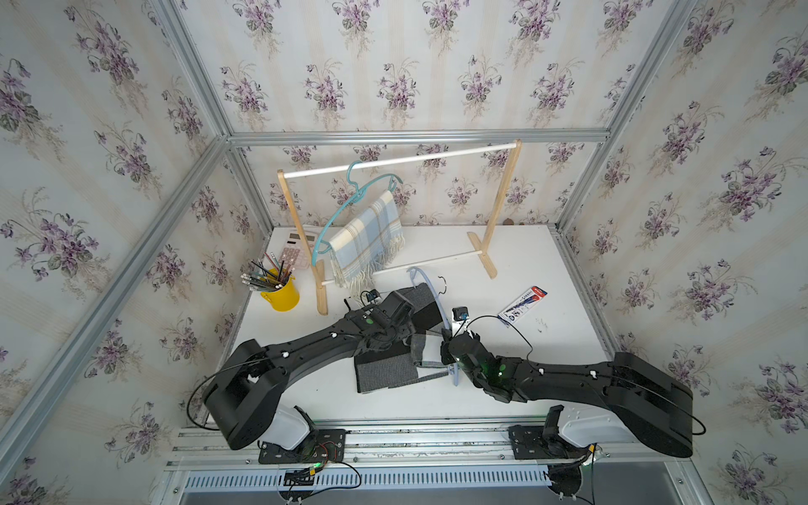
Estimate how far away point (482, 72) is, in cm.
85.9
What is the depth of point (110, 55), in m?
0.603
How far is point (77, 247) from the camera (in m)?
0.544
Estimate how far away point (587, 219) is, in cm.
112.0
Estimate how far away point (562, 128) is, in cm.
97.9
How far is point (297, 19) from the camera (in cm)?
75.6
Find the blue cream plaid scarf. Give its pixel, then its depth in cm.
(370, 245), 91.5 cm
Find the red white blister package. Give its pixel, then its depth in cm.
(535, 294), 101.0 cm
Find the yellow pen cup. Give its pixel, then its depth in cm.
(285, 298), 92.6 cm
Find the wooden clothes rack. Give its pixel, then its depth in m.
(485, 253), 1.129 m
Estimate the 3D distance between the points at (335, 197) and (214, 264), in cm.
46.4
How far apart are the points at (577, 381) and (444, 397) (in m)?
0.432
